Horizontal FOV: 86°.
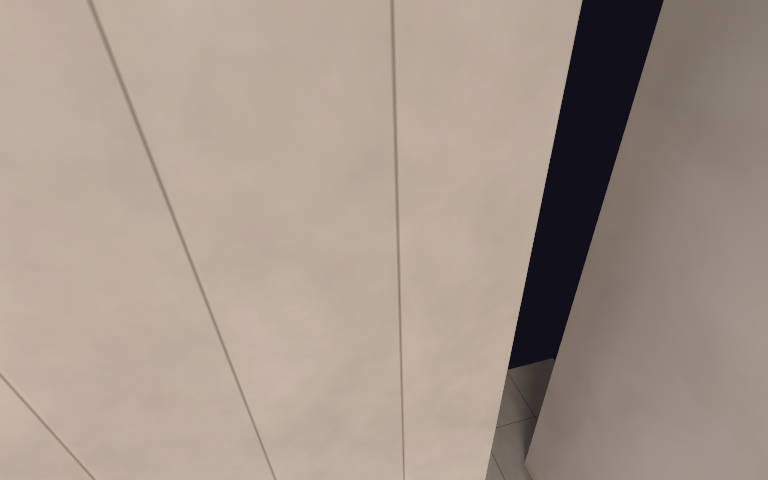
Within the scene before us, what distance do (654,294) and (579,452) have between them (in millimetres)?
766

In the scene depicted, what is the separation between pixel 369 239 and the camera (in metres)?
0.634

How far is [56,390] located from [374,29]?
70.4cm

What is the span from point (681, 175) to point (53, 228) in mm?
1122

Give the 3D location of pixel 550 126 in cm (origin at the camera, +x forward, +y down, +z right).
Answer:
(60.7, -16.7, 24.4)

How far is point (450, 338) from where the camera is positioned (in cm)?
81.6

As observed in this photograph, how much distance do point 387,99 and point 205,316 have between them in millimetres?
420

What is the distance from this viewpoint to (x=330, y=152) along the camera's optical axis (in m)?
0.542

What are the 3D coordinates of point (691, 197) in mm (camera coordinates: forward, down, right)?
(879, -90, 654)

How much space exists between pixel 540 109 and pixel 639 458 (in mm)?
1120

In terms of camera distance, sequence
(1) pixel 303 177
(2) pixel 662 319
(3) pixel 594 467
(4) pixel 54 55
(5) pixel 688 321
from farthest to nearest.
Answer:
1. (3) pixel 594 467
2. (2) pixel 662 319
3. (5) pixel 688 321
4. (1) pixel 303 177
5. (4) pixel 54 55

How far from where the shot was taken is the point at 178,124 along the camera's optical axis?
1.561 ft

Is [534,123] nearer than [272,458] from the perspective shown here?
Yes

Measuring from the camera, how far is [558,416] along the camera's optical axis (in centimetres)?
156.4

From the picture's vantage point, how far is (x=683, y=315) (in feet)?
3.120

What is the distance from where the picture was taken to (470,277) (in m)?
0.737

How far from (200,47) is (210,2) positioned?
0.046 m

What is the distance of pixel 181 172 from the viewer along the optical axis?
506 mm

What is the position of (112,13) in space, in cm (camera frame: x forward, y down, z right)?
(40.6, -22.2, -26.6)

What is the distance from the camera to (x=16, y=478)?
0.719 metres

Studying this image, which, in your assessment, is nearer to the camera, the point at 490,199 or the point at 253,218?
the point at 253,218

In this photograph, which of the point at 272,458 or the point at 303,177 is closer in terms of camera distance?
the point at 303,177

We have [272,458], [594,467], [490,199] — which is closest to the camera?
[490,199]
